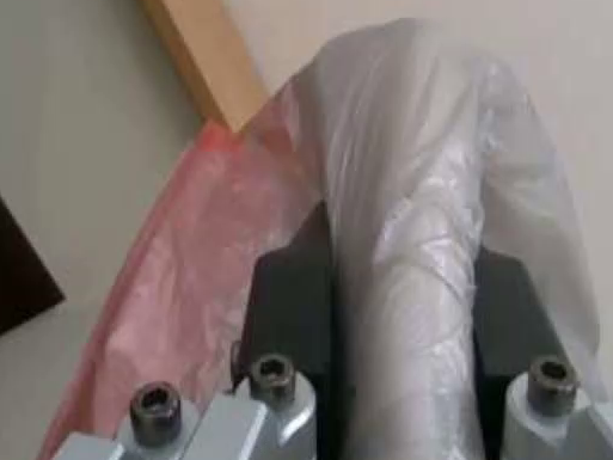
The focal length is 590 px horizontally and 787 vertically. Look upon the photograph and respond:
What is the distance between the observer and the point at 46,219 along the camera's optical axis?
425mm

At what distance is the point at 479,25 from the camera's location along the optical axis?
0.732m

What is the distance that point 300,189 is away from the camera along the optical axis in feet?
0.502

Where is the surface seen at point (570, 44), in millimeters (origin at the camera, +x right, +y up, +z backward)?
(341, 179, -743)

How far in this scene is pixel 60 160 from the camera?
41.5 cm

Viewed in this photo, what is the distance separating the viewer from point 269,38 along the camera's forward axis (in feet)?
2.380

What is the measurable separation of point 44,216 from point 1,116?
5.8 cm

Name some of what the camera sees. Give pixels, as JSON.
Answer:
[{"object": "bag", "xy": [405, 165]}]

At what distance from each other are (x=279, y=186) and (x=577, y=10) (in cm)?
70.4

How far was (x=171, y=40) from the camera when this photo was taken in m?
0.381

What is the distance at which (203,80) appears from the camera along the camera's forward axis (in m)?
0.386

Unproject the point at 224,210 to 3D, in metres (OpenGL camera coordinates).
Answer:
(-0.022, 0.004, -0.161)

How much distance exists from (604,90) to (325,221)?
0.746 meters

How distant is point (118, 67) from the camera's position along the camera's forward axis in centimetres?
40.0
